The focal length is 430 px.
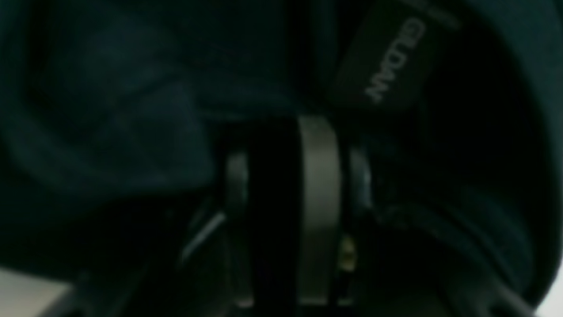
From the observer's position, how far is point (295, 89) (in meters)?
0.116

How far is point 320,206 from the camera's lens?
90mm

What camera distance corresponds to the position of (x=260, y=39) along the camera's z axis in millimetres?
114

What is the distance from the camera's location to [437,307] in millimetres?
64

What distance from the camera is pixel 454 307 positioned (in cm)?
6.1

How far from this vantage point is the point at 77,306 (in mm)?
63

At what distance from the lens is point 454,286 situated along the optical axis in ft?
0.214
